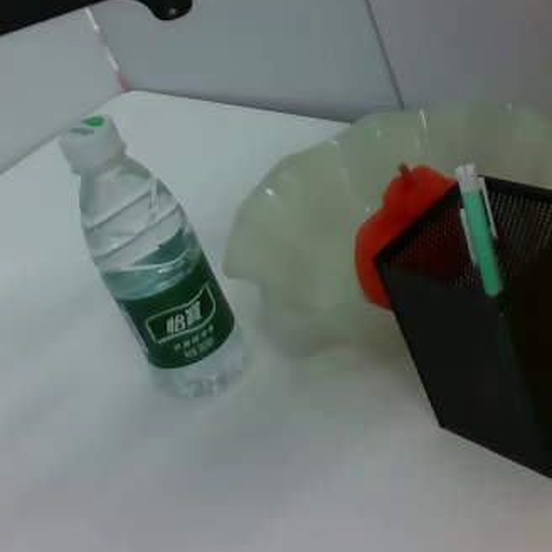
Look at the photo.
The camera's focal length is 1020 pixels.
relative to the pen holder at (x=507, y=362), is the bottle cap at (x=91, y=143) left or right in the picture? left
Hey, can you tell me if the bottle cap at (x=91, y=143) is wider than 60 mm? No.
